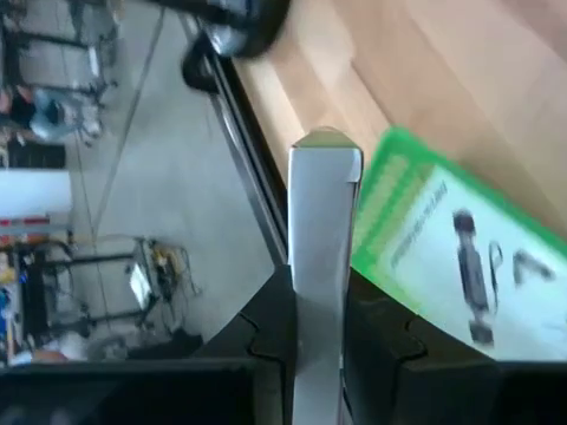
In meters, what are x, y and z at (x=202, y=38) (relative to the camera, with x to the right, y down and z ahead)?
(-0.096, -0.206, 0.452)

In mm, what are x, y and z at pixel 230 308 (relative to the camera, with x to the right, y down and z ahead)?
(-285, 520, 2055)

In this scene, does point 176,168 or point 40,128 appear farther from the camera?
point 40,128

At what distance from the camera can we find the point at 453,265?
22.3cm

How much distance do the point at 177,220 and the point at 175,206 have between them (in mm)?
97

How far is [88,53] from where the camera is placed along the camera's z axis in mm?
3584

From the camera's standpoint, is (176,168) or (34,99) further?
(34,99)

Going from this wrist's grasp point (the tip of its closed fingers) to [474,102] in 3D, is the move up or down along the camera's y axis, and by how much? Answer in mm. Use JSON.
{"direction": "up", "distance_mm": 86}

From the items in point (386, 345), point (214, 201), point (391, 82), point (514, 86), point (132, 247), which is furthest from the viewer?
point (132, 247)

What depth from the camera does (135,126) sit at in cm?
313.0

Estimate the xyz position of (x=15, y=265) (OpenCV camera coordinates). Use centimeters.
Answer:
(-157.7, 31.0, 221.4)

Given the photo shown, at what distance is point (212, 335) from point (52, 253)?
1.387 m

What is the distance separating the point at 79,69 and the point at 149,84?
4.442 feet

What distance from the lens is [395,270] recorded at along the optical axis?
256 mm

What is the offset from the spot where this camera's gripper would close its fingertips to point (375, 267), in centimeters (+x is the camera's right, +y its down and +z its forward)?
(5.5, 1.8, 15.8)

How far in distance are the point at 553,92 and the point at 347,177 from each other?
18.2 cm

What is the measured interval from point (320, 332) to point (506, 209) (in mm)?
158

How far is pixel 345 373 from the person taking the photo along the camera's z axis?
8.9cm

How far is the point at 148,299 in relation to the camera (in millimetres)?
2679

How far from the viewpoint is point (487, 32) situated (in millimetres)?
223

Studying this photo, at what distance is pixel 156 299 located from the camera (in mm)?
2697

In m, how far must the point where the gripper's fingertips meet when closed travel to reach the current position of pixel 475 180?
0.145

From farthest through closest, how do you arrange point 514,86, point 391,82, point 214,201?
1. point 214,201
2. point 391,82
3. point 514,86

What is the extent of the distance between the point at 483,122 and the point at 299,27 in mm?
202

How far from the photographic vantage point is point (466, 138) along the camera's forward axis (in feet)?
0.769

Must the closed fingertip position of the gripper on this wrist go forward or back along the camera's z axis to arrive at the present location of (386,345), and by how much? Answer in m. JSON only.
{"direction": "back", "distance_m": 0.045}

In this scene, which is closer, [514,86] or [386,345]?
[386,345]
